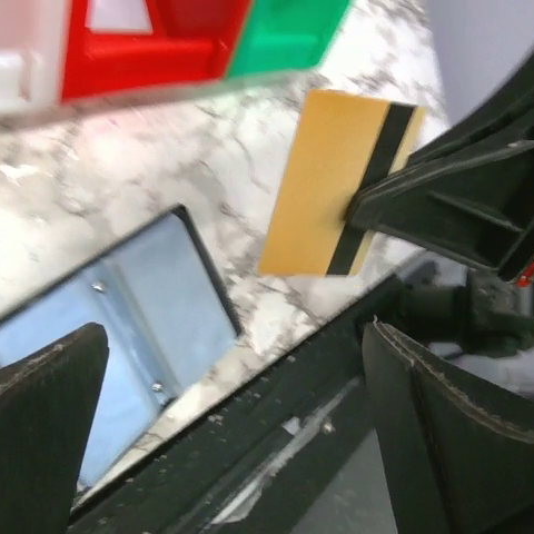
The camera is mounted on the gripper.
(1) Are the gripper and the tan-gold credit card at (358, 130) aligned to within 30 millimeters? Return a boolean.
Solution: False
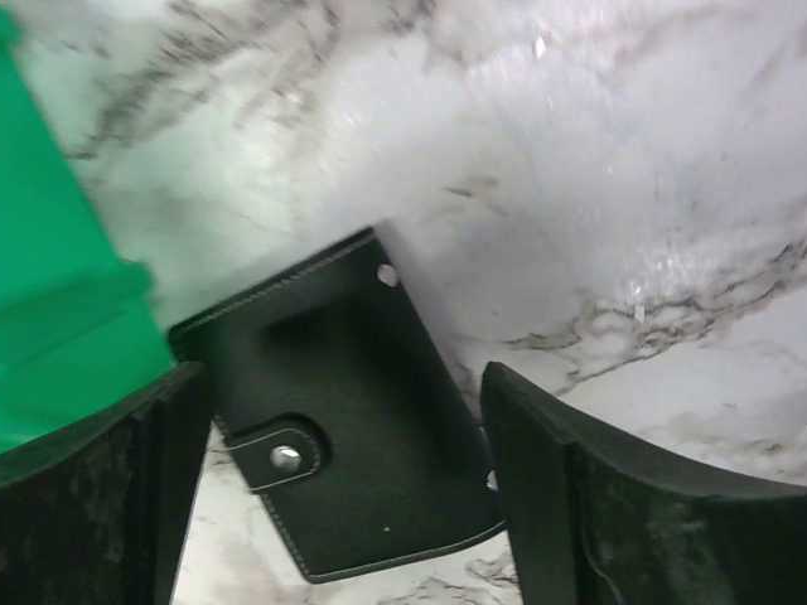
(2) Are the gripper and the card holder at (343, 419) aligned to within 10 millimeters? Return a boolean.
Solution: False
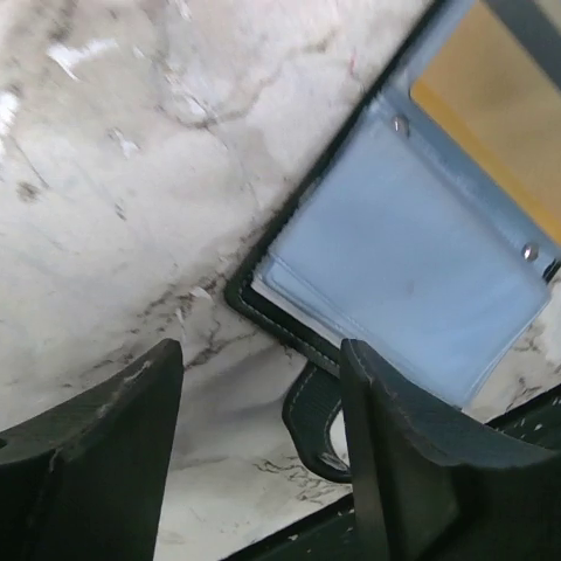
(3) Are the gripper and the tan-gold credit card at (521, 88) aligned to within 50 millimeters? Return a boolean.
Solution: False
